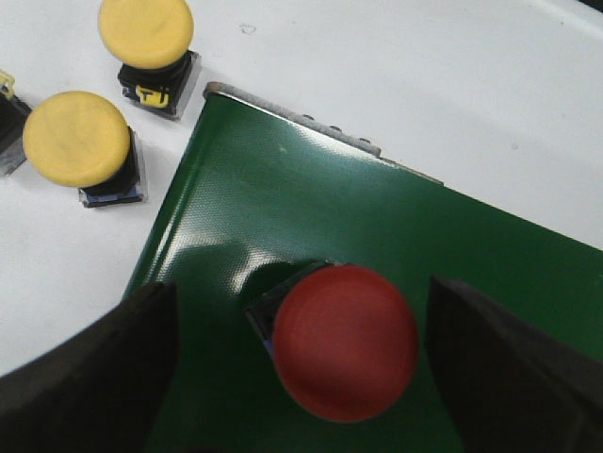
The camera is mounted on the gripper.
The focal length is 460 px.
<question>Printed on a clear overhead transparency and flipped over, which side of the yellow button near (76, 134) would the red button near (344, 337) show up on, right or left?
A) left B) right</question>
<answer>A</answer>
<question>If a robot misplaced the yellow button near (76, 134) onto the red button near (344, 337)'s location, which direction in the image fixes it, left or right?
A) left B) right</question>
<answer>A</answer>
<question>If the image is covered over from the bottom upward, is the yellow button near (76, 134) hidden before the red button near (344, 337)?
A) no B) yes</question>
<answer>A</answer>
